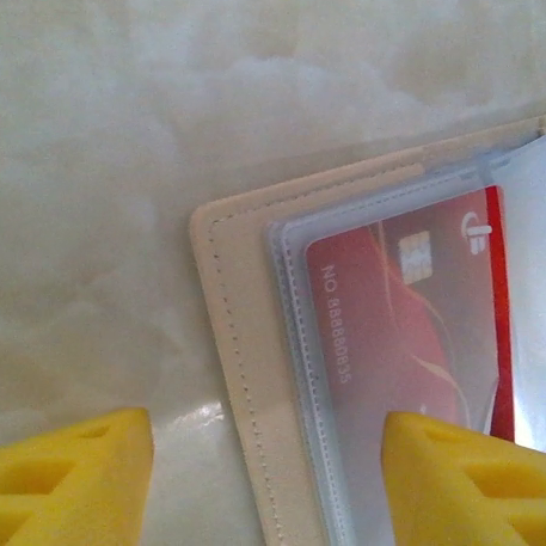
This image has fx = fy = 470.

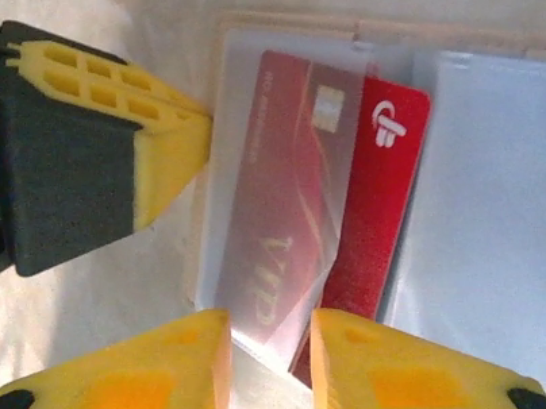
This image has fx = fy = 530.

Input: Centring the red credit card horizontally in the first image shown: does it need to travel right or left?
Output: Left.
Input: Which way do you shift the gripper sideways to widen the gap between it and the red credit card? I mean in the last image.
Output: Left.
